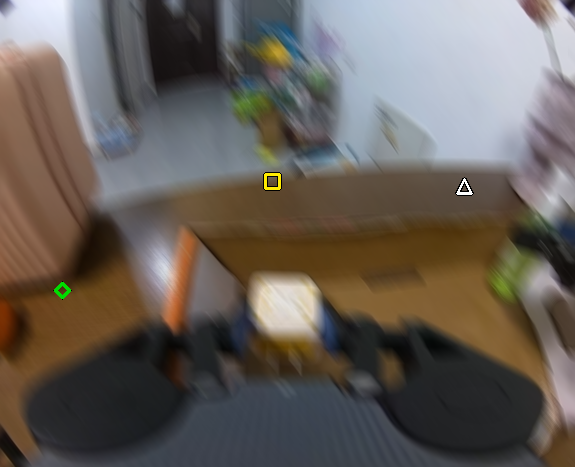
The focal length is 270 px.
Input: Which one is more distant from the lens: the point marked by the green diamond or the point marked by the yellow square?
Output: the point marked by the yellow square
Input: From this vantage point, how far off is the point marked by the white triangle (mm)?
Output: 346 mm
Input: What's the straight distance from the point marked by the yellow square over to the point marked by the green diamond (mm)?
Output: 283 mm
